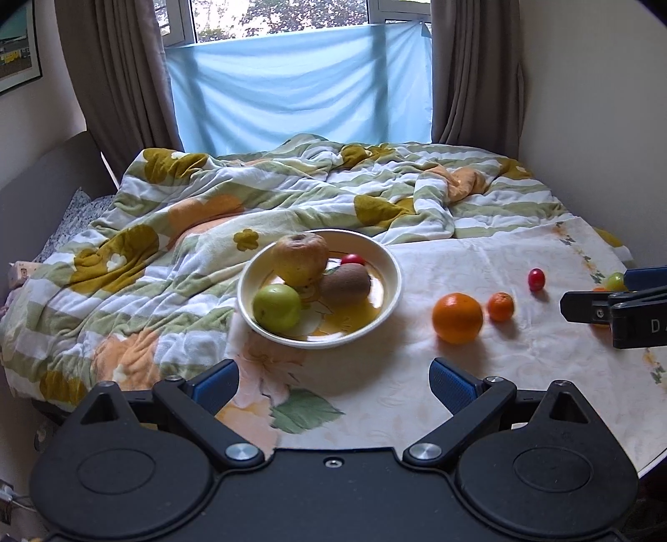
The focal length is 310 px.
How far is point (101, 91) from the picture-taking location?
2.945 feet

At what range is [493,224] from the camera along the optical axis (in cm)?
80.6

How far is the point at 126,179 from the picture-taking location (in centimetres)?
86.2

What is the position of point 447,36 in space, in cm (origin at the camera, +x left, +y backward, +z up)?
(-49.6, -94.0, 111.2)

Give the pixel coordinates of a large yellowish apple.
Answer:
(299, 264)

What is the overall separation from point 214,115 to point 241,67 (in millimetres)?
279

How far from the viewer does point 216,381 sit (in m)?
0.12

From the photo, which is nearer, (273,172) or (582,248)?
(582,248)

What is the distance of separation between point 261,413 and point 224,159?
124.4cm

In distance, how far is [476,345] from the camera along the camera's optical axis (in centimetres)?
31.3

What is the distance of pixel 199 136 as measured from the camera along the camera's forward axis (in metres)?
1.35

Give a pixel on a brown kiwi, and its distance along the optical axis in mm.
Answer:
(345, 284), 338 mm

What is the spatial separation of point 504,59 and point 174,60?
155.1 cm

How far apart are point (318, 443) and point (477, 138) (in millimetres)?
1560

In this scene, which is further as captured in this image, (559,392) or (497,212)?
(497,212)

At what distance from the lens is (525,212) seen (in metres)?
0.81

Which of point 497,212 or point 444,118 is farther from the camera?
point 444,118

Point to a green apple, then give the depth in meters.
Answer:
[276, 307], 0.312 meters

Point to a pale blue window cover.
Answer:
(298, 88)

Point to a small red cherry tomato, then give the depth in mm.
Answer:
[352,259], 386 mm

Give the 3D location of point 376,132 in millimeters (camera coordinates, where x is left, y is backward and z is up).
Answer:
(-222, -1434, 811)

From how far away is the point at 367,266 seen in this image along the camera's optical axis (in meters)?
0.40

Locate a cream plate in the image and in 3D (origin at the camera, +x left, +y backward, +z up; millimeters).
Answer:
(390, 267), at (-70, -375, 29)
